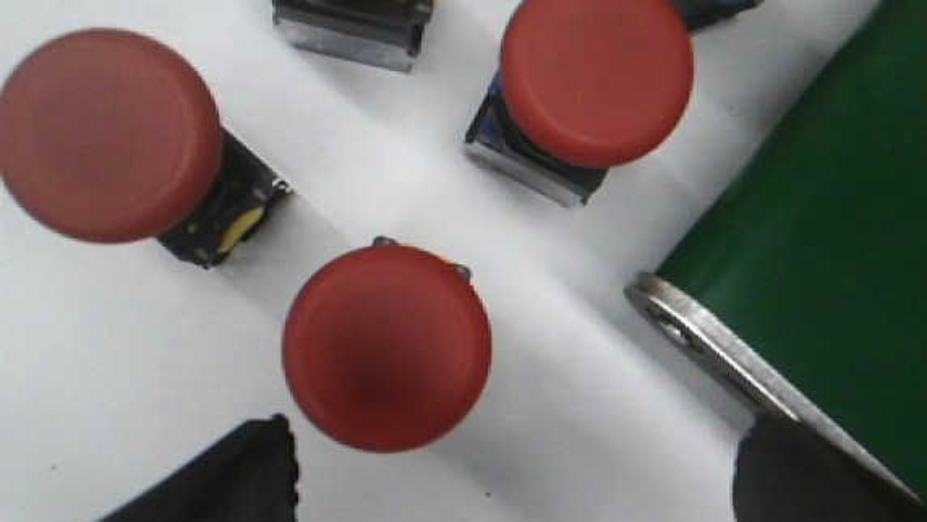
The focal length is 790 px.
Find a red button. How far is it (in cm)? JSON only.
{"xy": [109, 120], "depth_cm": 14.1}
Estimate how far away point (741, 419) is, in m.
0.231
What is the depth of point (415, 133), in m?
0.221
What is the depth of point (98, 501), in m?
0.209
